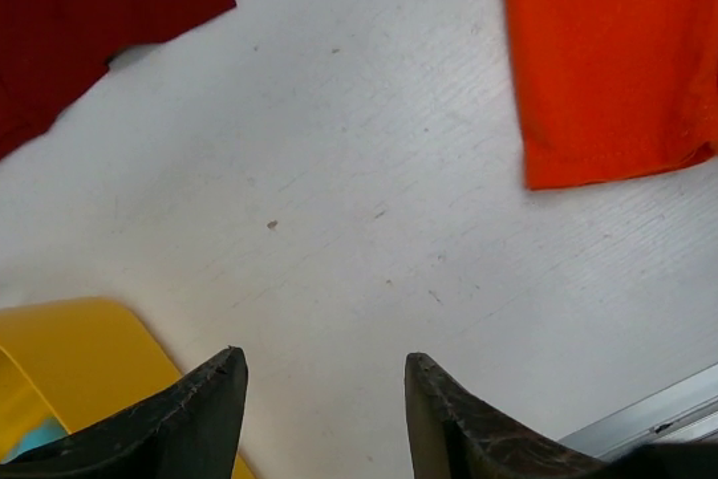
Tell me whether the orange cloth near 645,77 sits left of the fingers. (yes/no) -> no
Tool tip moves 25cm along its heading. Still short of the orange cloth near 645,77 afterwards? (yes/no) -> no
